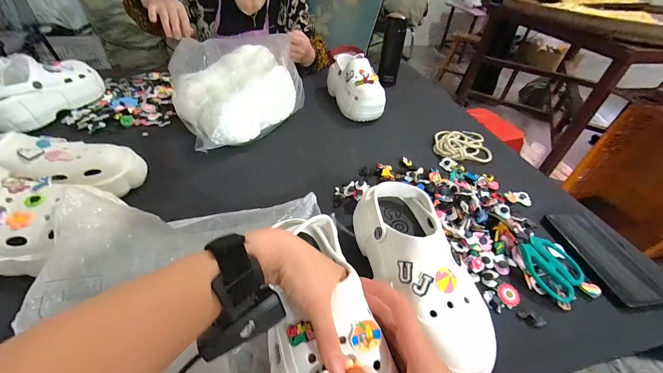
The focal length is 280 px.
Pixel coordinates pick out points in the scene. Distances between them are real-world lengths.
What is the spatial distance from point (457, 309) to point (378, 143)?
429 millimetres

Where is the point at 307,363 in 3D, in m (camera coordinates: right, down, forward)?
(-0.021, 0.156, 0.245)

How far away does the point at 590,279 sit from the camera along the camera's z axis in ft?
1.31

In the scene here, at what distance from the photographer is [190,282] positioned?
7.22 inches

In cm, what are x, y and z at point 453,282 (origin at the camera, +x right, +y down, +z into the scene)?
(12.8, 10.0, 29.2)

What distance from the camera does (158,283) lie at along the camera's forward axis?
174 mm

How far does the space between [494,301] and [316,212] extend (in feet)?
0.91

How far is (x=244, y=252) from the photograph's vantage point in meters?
0.21

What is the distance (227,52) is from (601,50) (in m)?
1.68

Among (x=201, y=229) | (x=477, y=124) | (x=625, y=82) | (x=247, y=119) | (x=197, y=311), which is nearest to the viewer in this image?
(x=197, y=311)

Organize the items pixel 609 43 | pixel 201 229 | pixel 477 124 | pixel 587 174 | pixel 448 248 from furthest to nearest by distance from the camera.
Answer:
pixel 587 174 → pixel 609 43 → pixel 477 124 → pixel 201 229 → pixel 448 248

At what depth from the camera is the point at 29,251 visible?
1.119 ft

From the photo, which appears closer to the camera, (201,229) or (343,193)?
(201,229)

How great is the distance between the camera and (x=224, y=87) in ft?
2.04

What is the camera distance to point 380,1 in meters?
1.43

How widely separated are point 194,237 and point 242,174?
17.5 centimetres

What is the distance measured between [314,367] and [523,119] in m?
2.84

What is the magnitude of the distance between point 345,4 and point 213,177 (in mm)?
1244

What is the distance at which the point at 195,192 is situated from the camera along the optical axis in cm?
49.8

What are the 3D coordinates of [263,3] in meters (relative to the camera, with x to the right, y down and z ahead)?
(-0.242, -0.650, 0.990)

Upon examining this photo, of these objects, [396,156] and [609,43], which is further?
[609,43]

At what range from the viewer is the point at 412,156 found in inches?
24.39

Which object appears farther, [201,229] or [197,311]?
[201,229]
